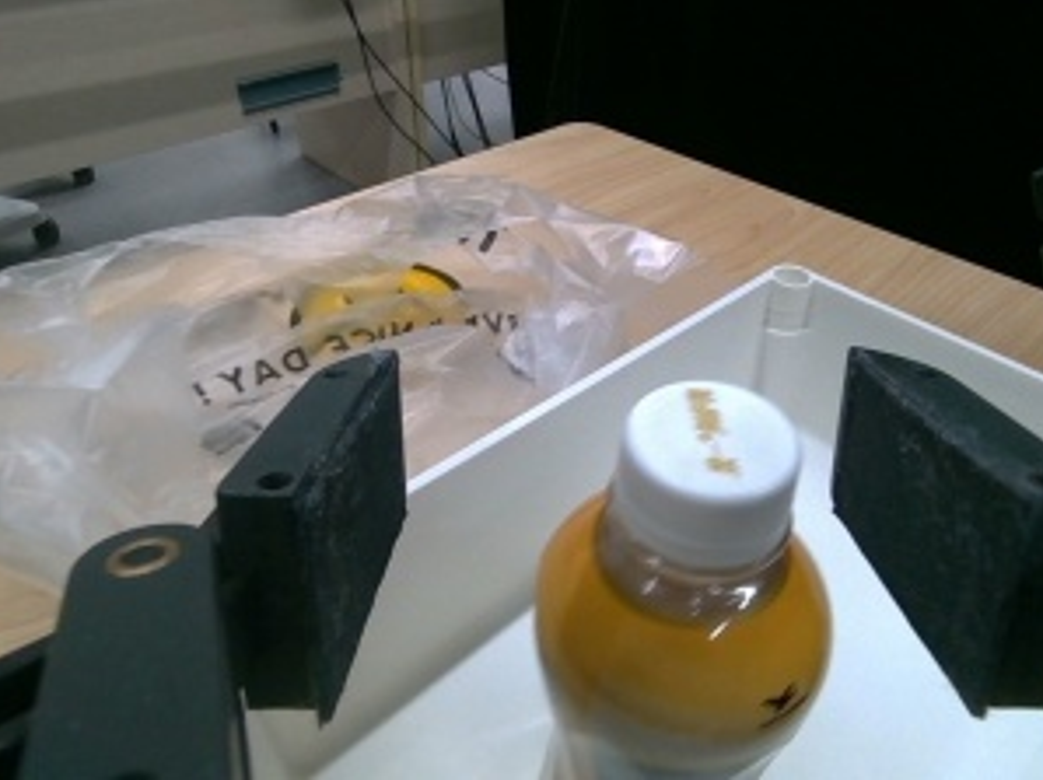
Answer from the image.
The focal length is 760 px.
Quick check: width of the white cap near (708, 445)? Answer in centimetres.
about 2.7 cm
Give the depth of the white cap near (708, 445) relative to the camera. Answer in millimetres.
about 122 mm
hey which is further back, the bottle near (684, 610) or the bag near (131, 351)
the bag
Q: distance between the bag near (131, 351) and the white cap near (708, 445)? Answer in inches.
about 9.7 in
